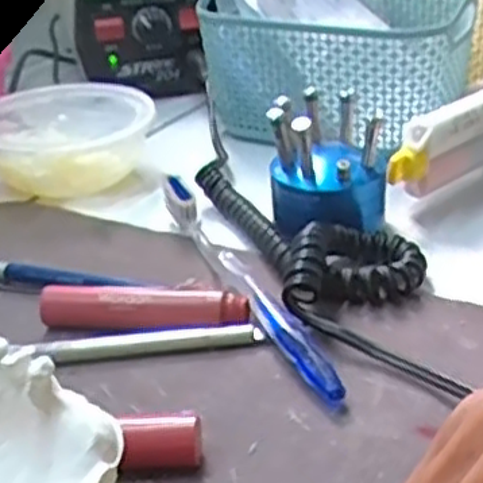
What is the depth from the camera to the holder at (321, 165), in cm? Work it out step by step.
Opposite edges: (310, 86), (310, 222)
Real size across the view ≈ 6.9 cm
Size in the image = 222 − 86 = 136 px
Focal length ≈ 850 px
Depth = focal length × real size / size in the image = 850 × 6.9 / 136 = 43.1 cm
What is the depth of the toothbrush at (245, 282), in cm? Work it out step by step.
Opposite edges: (162, 182), (342, 405)
Real size across the view ≈ 12.8 cm
Size in the image = √((342 − 162)² + (405 − 182)²) = 287 px
Depth = focal length × real size / size in the image = 850 × 12.8 / 287 = 37.9 cm
